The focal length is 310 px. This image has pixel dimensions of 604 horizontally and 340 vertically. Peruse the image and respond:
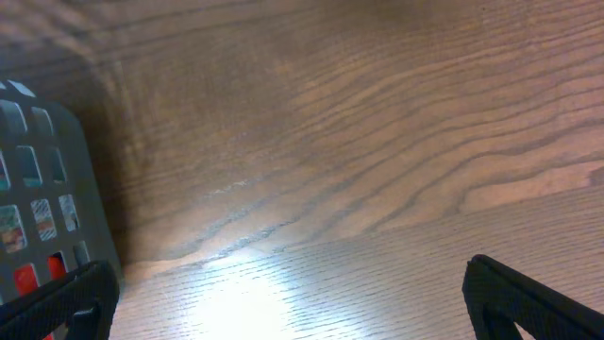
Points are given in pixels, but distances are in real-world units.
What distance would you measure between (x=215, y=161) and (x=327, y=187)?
97mm

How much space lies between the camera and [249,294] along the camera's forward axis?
0.27m

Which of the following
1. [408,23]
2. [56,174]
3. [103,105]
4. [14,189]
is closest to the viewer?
[14,189]

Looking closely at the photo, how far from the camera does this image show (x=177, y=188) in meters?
0.27

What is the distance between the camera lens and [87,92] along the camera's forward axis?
264 millimetres

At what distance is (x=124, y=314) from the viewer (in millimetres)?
277

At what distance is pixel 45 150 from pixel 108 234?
0.09 metres

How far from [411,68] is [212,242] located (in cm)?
22.0

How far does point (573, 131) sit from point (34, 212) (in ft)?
1.27

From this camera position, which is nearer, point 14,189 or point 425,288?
point 14,189

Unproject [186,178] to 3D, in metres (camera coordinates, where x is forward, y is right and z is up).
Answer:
(0.263, -0.097, -0.008)

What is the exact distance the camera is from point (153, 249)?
0.27 m

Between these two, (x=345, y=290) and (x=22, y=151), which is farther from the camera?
(x=345, y=290)

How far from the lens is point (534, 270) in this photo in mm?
249

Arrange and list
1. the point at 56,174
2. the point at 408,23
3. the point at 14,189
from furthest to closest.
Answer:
the point at 408,23 → the point at 56,174 → the point at 14,189

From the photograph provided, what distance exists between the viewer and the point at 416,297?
10.13 inches

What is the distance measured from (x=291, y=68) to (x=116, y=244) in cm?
21.8

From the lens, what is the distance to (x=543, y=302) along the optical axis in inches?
2.39

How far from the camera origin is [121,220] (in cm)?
27.0

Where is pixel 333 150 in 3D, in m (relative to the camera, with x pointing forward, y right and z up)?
(0.253, 0.028, 0.015)

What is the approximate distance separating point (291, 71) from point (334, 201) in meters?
0.11

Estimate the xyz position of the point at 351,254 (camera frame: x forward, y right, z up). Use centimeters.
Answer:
(25.8, 4.4, -7.3)

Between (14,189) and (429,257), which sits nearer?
(14,189)
